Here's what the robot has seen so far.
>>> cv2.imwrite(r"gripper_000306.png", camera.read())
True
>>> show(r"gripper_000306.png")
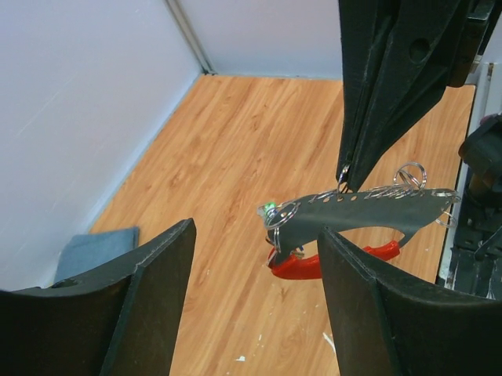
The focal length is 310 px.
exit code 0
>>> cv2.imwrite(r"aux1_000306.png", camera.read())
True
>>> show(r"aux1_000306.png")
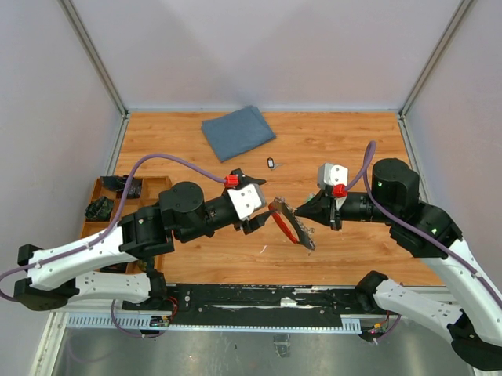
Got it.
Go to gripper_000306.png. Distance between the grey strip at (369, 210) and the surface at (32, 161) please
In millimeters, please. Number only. 685
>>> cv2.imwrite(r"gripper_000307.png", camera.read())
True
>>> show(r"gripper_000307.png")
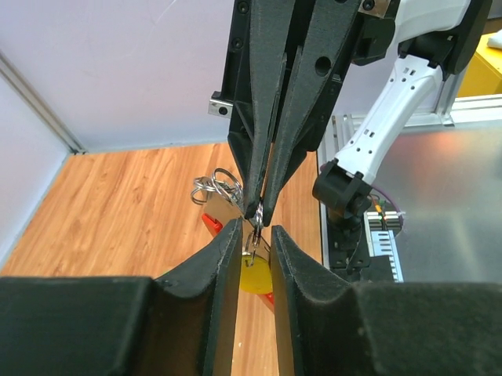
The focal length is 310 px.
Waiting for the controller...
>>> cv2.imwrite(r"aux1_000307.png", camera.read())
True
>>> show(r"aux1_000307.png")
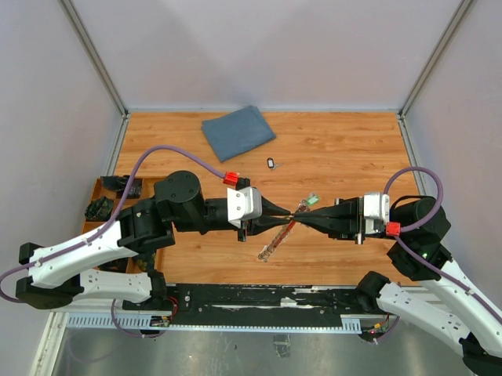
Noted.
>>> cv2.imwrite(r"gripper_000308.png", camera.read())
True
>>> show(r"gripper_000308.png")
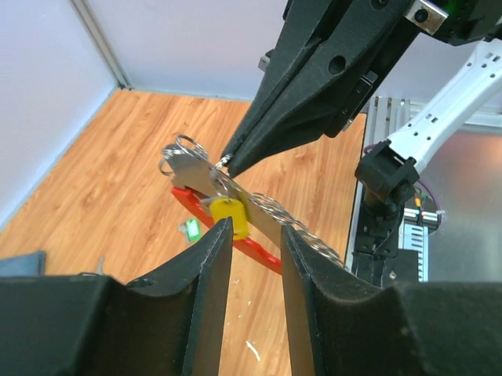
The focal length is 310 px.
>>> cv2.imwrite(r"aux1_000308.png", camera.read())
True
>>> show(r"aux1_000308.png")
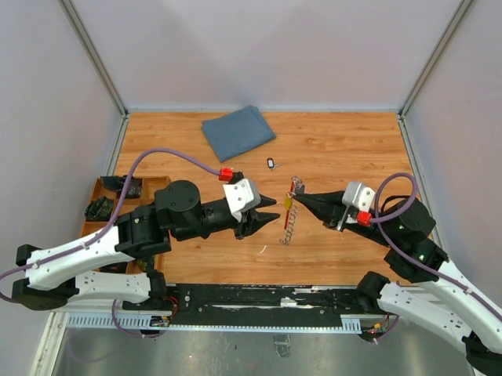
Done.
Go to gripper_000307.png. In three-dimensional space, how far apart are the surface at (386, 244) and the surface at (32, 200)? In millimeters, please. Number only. 860
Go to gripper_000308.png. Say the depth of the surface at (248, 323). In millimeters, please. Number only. 488
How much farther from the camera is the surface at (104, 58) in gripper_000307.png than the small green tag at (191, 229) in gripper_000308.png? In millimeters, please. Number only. 109
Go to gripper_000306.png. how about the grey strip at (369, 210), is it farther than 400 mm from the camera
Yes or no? no
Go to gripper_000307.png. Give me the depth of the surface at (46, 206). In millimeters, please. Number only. 779
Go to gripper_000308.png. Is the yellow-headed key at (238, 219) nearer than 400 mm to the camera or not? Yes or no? yes
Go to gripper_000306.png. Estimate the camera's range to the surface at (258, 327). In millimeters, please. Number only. 484
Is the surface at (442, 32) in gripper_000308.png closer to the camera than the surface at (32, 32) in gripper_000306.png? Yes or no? yes
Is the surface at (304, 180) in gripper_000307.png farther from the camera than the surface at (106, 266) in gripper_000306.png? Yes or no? yes
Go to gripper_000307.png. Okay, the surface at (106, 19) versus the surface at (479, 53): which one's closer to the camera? surface at (106, 19)
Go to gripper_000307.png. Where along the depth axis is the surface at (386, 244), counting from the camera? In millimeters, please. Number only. 558
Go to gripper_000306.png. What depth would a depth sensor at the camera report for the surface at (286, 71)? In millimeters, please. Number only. 848
